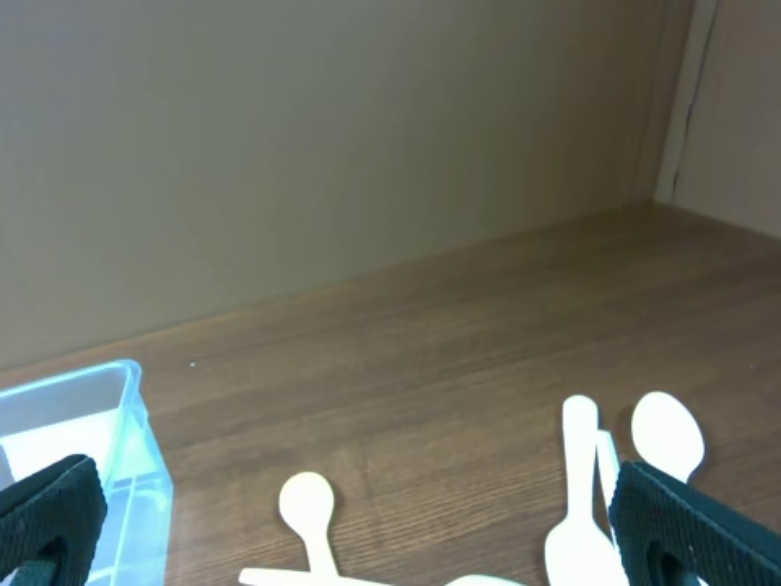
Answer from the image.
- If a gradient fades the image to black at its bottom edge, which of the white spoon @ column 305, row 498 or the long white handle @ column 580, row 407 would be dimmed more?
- the white spoon
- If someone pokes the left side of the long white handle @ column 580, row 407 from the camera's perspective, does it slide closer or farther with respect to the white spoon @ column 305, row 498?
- farther
